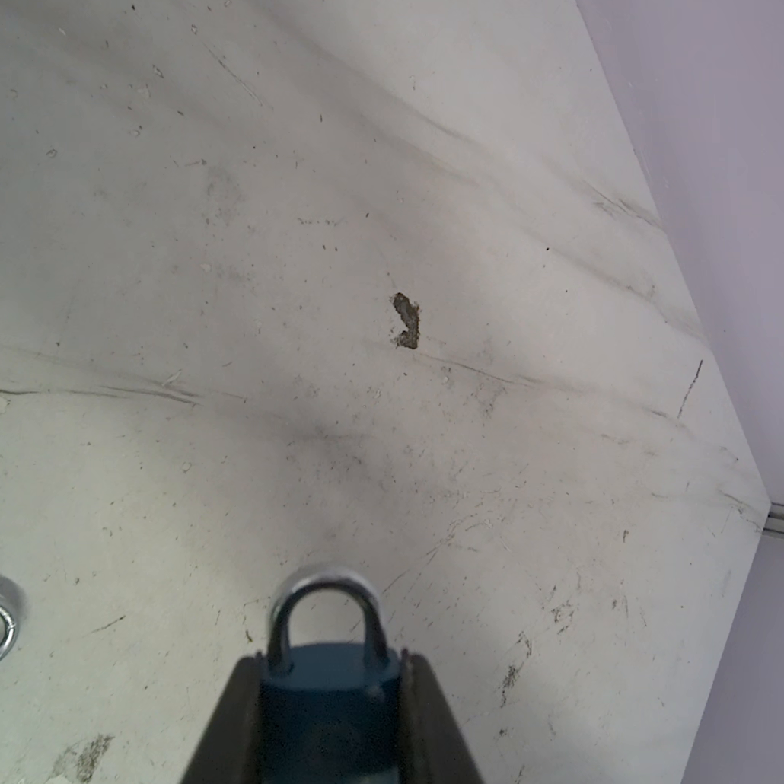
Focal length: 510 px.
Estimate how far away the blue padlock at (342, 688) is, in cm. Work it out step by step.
Actual size ≈ 2.2 cm
Edges: (261, 688), (398, 688)
Apparent size = 398 - 261 = 137 px
Distance from the camera = focal length * actual size / apparent size = 510 * 2.2 / 137 = 8.2 cm
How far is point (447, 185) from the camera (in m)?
0.312
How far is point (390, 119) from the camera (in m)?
0.285
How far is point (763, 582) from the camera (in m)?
0.644
